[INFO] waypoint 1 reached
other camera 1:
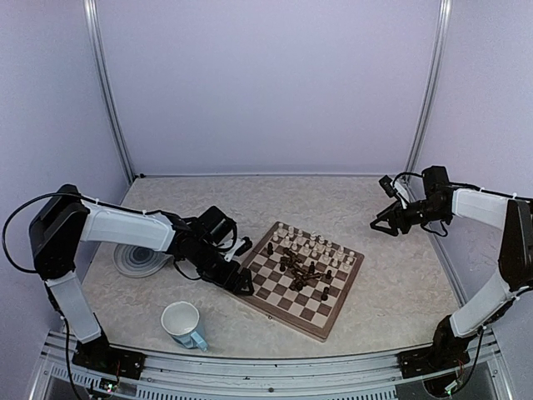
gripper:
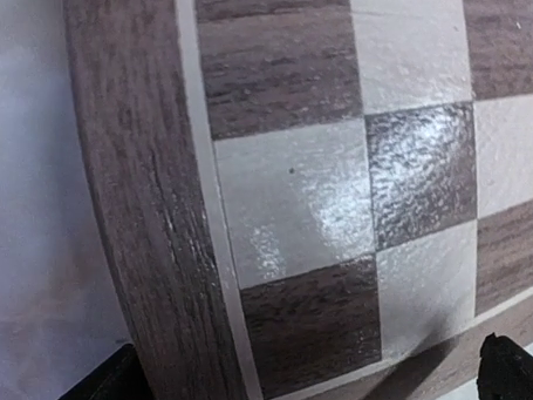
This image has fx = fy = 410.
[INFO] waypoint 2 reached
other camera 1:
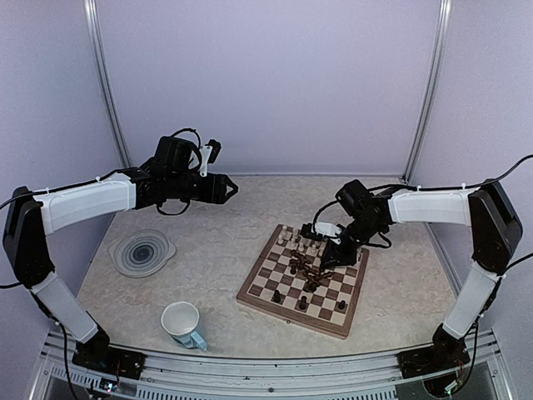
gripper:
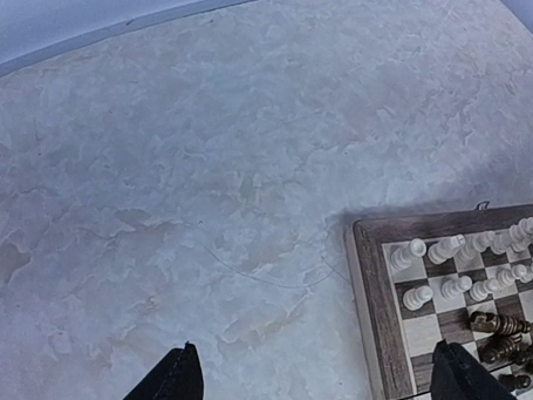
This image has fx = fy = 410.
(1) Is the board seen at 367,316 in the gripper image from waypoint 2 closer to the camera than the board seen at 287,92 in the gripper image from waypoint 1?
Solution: No
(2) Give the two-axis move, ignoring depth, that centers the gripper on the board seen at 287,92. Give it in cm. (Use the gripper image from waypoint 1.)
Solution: Left 0.6 cm and up 6.5 cm
